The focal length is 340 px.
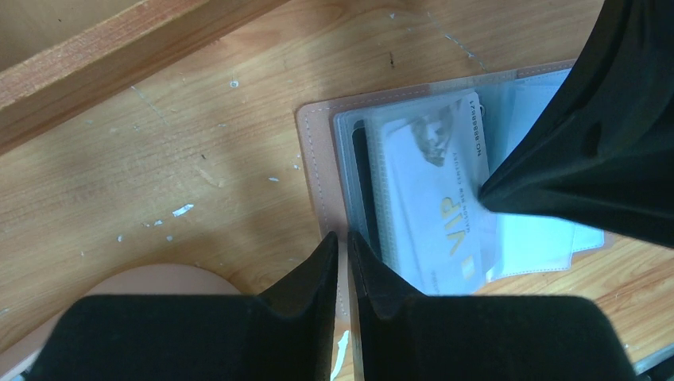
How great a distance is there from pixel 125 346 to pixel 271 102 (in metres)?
0.117

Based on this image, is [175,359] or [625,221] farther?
[625,221]

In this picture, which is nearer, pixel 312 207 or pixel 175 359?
pixel 175 359

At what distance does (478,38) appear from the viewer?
150 mm

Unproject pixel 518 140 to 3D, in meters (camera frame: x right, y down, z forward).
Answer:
(0.078, -0.024, 0.152)

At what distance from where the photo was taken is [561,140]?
0.098m

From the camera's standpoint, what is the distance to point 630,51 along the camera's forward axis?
6.6cm

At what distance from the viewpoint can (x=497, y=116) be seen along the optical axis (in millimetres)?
155

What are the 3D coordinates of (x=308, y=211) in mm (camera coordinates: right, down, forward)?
(-15, 8, 151)

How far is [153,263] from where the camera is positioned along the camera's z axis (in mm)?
141

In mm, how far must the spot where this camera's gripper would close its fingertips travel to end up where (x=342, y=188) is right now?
21

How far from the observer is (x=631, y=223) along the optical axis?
0.369 feet

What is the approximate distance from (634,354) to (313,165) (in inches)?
10.36

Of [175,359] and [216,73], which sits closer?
[175,359]

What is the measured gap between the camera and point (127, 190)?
5.18 inches

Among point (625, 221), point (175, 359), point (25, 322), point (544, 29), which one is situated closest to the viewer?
point (175, 359)

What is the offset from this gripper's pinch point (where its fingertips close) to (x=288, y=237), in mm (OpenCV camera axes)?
(-24, 1, 3)

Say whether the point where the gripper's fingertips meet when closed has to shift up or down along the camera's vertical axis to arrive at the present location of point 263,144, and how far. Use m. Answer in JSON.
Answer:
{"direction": "up", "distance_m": 0.039}

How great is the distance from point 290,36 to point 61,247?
12.0 centimetres

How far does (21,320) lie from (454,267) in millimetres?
180

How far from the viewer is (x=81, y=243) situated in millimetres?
132

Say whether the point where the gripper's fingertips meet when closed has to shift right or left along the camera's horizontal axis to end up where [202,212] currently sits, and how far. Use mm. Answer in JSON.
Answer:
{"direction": "left", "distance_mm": 57}

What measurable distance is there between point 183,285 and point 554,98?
0.150m

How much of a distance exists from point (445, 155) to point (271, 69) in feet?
0.257

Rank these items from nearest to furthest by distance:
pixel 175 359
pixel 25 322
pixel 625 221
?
pixel 175 359
pixel 625 221
pixel 25 322

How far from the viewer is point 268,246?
0.151m

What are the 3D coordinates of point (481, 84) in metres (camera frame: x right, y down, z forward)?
(0.063, -0.050, 0.155)
